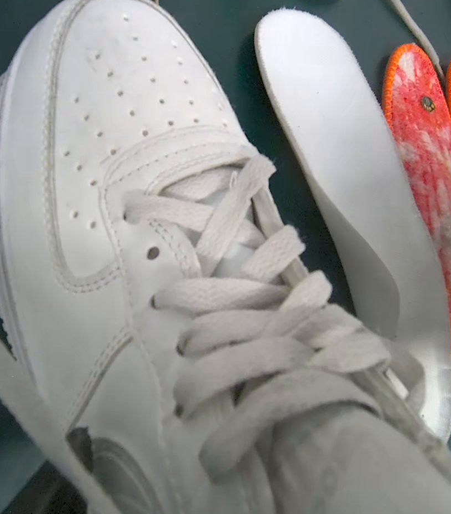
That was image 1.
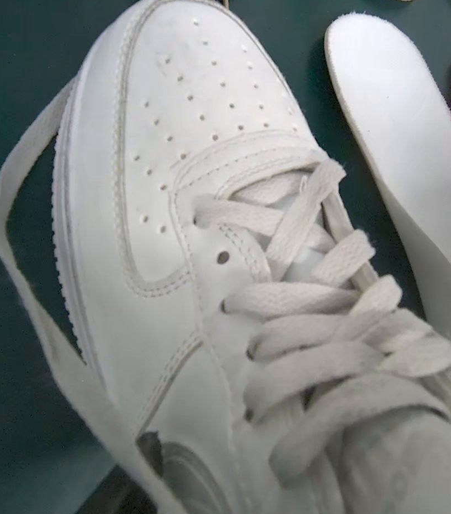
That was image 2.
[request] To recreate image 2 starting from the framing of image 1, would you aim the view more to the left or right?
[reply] Left
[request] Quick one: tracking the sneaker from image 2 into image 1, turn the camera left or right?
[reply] Left
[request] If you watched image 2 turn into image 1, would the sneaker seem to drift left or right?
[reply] Left
